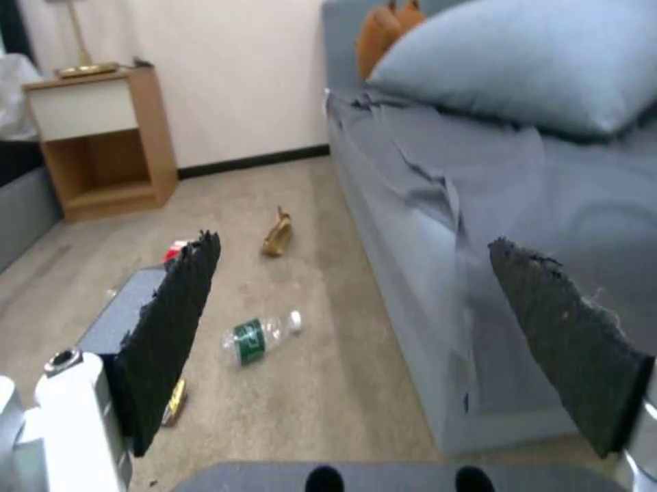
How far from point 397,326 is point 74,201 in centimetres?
149.9

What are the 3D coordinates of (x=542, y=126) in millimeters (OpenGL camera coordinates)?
(410, 176, -639)

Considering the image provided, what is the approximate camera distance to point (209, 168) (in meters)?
1.806

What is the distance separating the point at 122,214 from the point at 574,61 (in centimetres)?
162.5

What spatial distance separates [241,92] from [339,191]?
0.700 meters

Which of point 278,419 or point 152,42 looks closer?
point 278,419

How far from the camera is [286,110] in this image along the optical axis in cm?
177.6

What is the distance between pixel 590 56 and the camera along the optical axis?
572 millimetres

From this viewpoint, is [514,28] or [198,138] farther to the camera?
[198,138]

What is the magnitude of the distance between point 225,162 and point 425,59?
124.4cm

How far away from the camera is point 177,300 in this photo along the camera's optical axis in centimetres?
8.9

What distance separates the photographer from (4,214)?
1.200m

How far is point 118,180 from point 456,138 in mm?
1619

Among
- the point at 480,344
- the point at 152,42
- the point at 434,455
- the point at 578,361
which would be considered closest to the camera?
the point at 578,361

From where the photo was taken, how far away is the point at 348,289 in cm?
92.5

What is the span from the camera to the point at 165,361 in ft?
0.275

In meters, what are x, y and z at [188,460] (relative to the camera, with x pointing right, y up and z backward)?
(-0.250, -0.284, -0.586)

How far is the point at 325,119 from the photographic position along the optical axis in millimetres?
1816

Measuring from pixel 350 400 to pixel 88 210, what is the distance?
55.72 inches

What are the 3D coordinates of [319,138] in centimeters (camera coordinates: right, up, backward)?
(-5.8, 45.3, -184.5)

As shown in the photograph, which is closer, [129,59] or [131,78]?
[131,78]

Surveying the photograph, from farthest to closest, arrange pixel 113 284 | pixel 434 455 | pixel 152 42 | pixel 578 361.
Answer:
pixel 152 42
pixel 113 284
pixel 434 455
pixel 578 361

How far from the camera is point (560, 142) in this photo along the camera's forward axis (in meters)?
0.579
